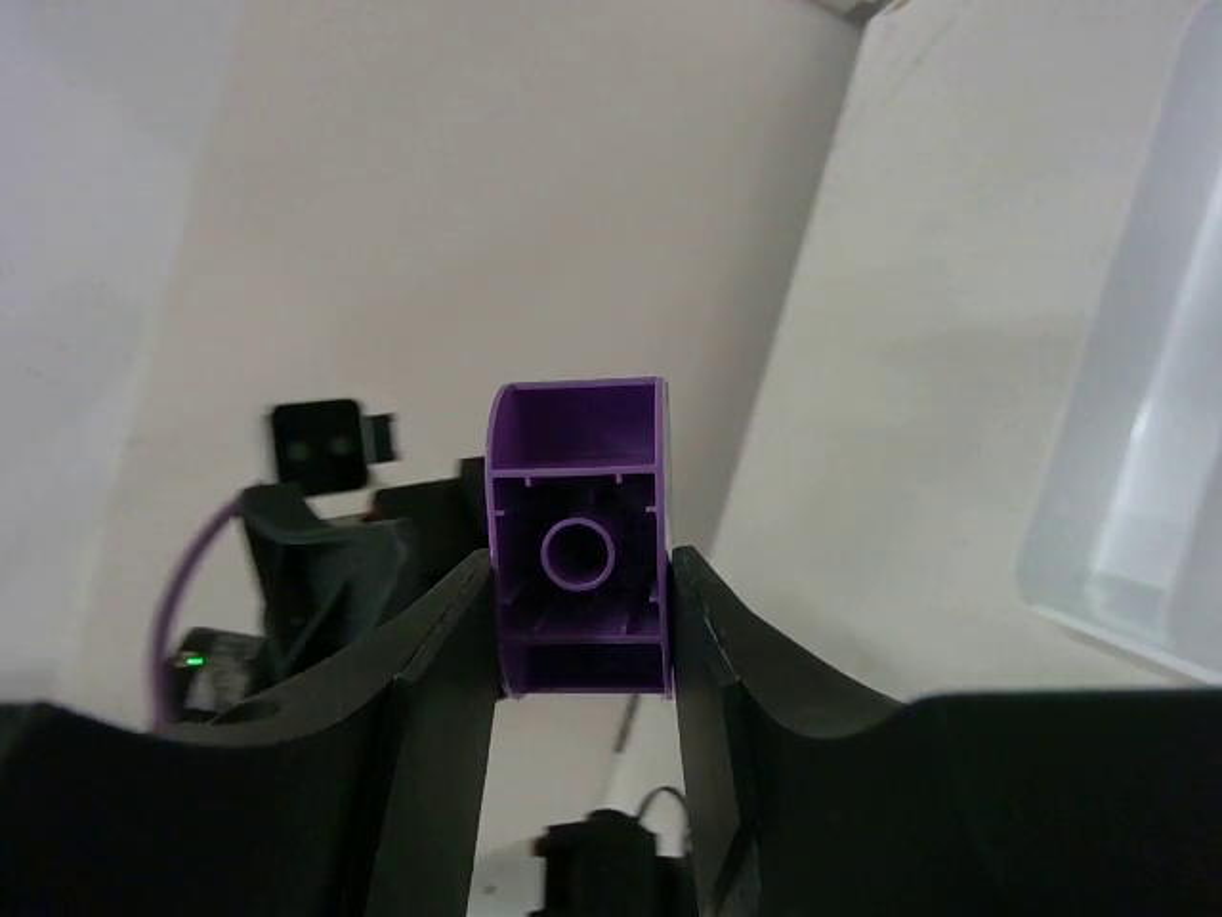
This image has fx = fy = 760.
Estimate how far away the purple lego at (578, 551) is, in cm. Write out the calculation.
Physical span ≈ 5.9 cm
Endpoints: (575, 382), (581, 692)
Span in pixels = √((581 - 575)² + (692 - 382)²) = 310 px
Depth = focal length · physical span / span in pixels = 760 · 5.9 / 310 = 14.5 cm
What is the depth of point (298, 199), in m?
0.664
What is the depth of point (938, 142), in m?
0.545
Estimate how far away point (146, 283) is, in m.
0.672
